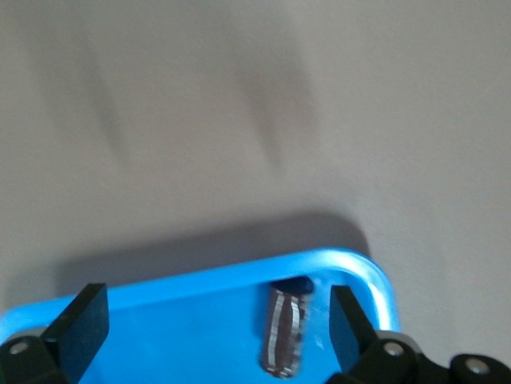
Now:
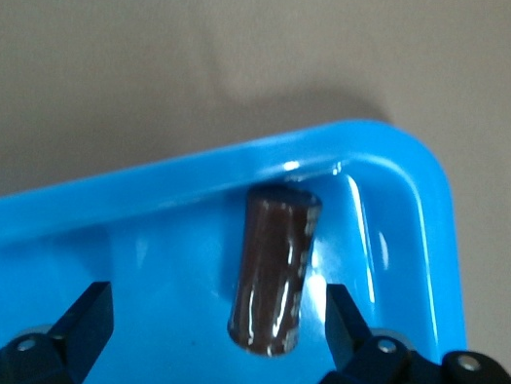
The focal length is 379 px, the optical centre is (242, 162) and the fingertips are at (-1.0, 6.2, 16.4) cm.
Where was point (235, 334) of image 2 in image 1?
[261, 363]
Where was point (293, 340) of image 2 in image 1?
[297, 369]
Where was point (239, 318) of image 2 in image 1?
[263, 354]
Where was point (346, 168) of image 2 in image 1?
[330, 273]
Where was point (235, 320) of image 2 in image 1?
[261, 355]
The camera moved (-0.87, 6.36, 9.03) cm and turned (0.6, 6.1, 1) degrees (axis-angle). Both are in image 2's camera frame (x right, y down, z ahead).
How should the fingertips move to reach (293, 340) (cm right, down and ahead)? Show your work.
Same point in image 1: (297, 369)
Lens distortion: small
Corrected for the turn = (297, 369) rotated by (-0.6, -6.1, -1) degrees = (260, 371)
Shift in x = 260 − 293 = -33 px
Pixels from centre = 260 − 242 = 18 px
Depth = (focal length × move right − pixels from centre × move ahead) ÷ shift = (379 × (-0.87) − 18 × 9.03) ÷ (-33) = (-329.73 − 162.54) ÷ (-33) = -492.27 ÷ (-33) = 14.9 cm
Right of the camera = (x − centre x) × depth ÷ focal length = (293 − 242) × 14.9 ÷ 379 = 2.0 cm
Down from the camera = (y − centre y) × depth ÷ focal length = (340 − 162) × 14.9 ÷ 379 = 7.0 cm
Offset = (right, down, depth) − fingertips = (2.0, 7.0, 14.9) − (-1.0, 6.2, 16.4) = (3.0, 0.8, -1.5) cm
Between the fingers? maybe
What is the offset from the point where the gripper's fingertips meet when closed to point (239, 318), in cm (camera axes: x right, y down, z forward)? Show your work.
Same point in image 1: (263, 354)
Lens distortion: small
Corrected for the turn = (263, 354) rotated by (-0.6, -6.1, -1) degrees = (226, 359)
Shift in y = 359 − 318 = 41 px
Pixels from centre = 359 − 162 = 197 px
Depth = (focal length × move down − pixels from centre × move ahead) ÷ shift = (379 × 6.36 − 197 × 9.03) ÷ 41 = (2410.44 − 1778.91) ÷ 41 = 631.53 ÷ 41 = 15.4 cm
Right of the camera = (x − centre x) × depth ÷ focal length = (239 − 242) × 15.4 ÷ 379 = -0.1 cm
Down from the camera = (y − centre y) × depth ÷ focal length = (318 − 162) × 15.4 ÷ 379 = 6.3 cm
Offset = (right, down, depth) − fingertips = (-0.1, 6.3, 15.4) − (-1.0, 6.2, 16.4) = (0.9, 0.1, -1.0) cm
Between the fingers? yes
